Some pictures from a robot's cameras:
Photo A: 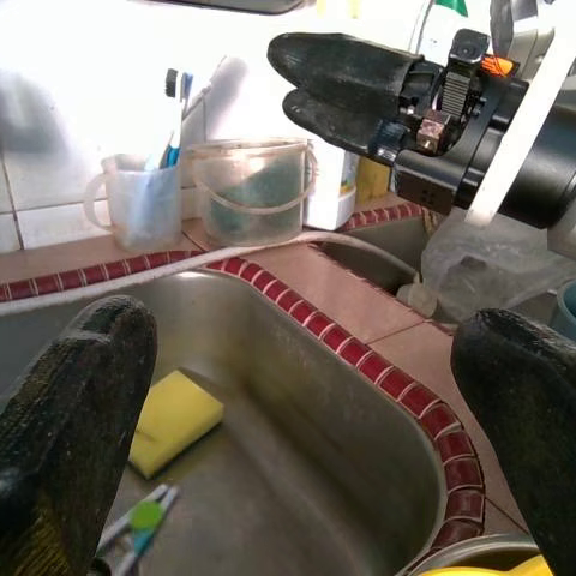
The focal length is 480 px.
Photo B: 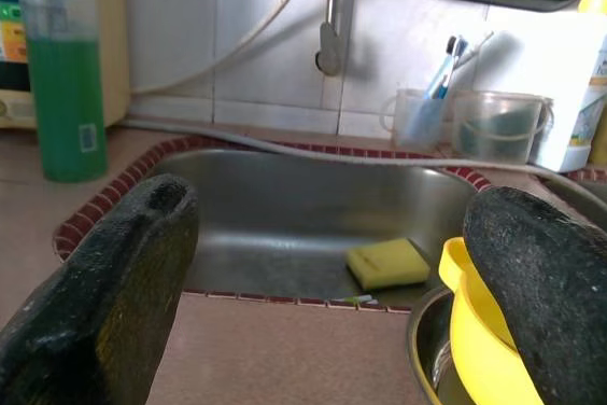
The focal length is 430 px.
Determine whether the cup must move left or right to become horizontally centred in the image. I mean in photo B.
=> left
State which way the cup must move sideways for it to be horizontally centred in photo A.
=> right
